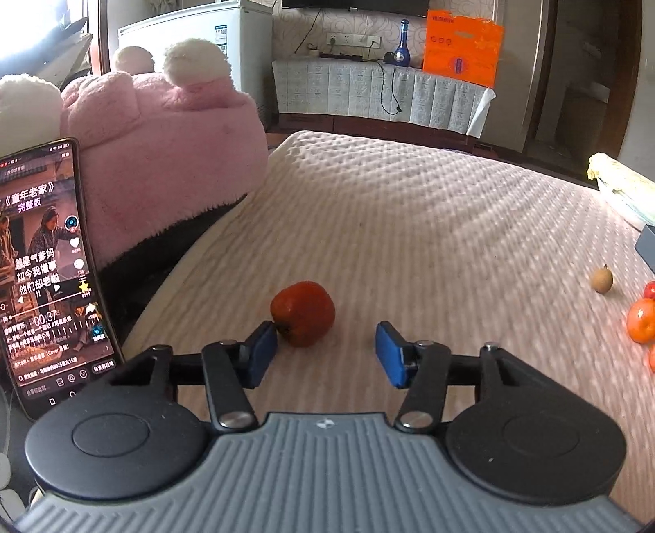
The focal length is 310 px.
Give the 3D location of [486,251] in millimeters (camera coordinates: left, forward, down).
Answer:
(-143, 247, -5)

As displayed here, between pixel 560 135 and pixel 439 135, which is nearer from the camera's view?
pixel 439 135

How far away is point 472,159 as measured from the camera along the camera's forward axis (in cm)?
42.7

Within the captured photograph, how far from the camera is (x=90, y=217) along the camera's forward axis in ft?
0.479

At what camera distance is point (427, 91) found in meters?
1.415

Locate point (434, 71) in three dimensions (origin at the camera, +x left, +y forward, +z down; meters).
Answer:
(-0.589, 1.374, -1.009)

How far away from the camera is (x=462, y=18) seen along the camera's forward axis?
1.086 meters

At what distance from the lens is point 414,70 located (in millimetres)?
1398

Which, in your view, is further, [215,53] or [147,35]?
[147,35]

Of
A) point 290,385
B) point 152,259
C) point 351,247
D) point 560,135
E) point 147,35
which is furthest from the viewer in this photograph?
point 560,135

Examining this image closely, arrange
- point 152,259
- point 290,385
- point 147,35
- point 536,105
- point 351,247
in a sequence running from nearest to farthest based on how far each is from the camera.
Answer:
point 290,385 → point 152,259 → point 351,247 → point 147,35 → point 536,105

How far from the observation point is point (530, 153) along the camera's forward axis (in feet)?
6.831

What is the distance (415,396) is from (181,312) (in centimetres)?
15.6

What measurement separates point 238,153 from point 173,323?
0.143 m

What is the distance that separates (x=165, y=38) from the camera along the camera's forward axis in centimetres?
117.1

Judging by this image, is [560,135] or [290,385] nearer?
[290,385]

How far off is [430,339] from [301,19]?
215.8 centimetres

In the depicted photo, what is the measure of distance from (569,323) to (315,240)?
0.729ft

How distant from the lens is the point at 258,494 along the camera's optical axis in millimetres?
38

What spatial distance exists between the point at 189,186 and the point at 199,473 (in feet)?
0.634

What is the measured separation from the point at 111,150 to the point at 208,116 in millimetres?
81

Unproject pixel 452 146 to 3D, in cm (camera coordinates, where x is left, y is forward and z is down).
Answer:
(-73.3, 158.8, -63.7)

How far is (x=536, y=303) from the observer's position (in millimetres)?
200
